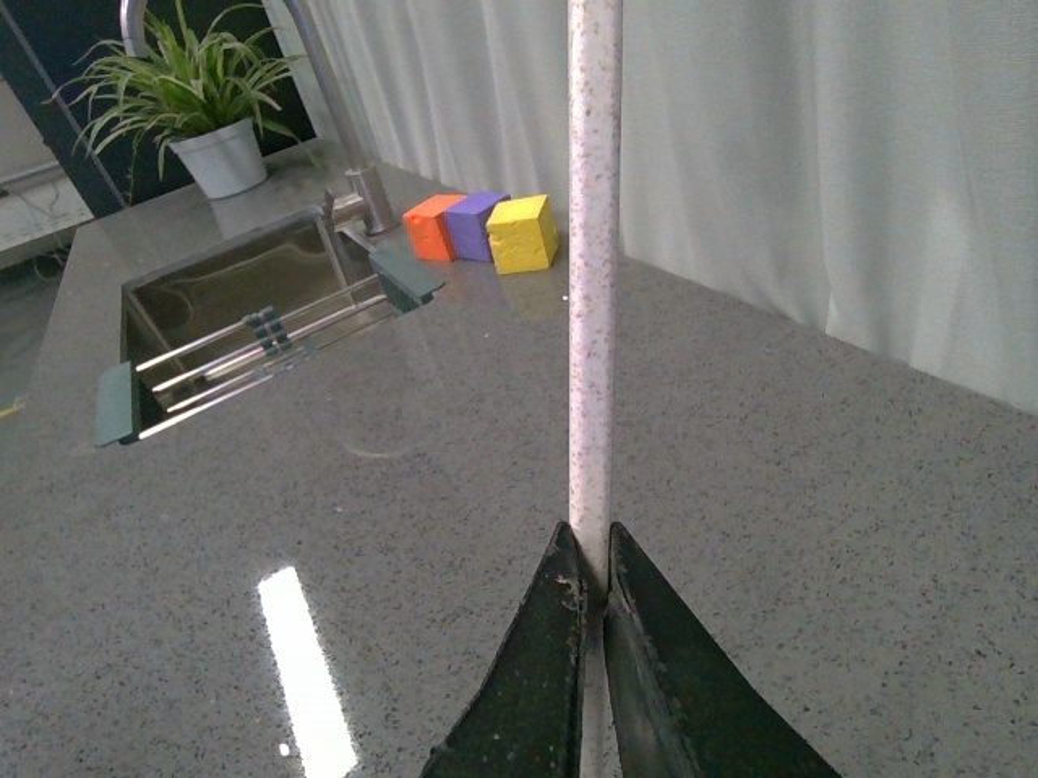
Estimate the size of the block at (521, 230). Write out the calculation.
Actual size ~ 7.7 cm
Endpoints: (517, 200), (528, 269)
Apparent size = sqrt((528 - 517)**2 + (269 - 200)**2) = 70 px
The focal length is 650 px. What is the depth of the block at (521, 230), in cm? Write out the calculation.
Depth = focal length * actual size / apparent size = 650 * 7.7 / 70 = 71.5 cm
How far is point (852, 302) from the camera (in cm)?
45.6
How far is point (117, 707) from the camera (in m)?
0.364
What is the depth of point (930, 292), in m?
0.406
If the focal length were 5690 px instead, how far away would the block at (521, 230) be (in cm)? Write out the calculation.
Depth = focal length * actual size / apparent size = 5690 * 7.7 / 70 = 625.9 cm
